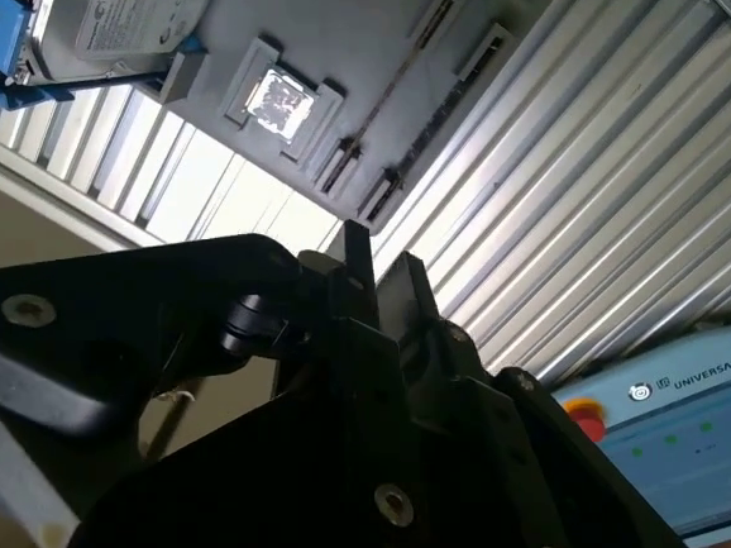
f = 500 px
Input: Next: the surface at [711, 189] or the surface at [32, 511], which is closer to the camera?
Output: The surface at [32, 511]
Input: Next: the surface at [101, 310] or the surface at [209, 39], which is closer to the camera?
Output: The surface at [101, 310]
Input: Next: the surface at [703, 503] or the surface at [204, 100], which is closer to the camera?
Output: The surface at [204, 100]
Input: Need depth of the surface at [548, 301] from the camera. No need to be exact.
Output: 39 centimetres
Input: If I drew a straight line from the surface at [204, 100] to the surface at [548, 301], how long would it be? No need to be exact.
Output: 29 centimetres
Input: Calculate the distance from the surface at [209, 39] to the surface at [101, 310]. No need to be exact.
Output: 29 centimetres
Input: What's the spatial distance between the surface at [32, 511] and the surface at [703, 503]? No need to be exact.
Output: 54 centimetres
